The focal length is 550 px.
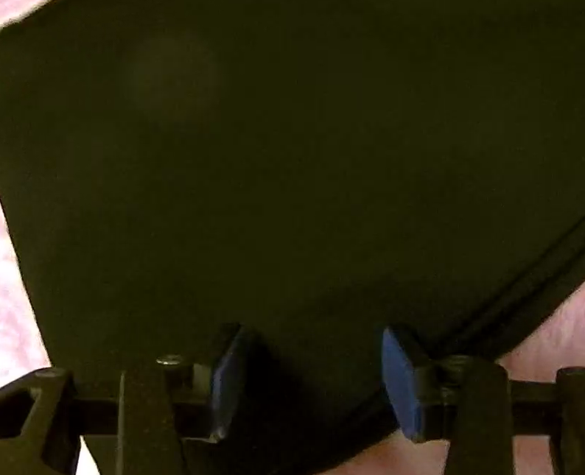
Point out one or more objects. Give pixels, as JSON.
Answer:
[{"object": "black garment", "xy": [365, 86]}]

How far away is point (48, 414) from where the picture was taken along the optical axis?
0.08 m

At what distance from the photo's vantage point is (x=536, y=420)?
0.09 meters

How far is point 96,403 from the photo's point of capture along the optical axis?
0.318 ft

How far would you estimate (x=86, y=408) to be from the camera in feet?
0.32

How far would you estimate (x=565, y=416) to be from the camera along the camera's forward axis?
0.261ft

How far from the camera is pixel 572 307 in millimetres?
204

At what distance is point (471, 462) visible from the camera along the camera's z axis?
69 mm
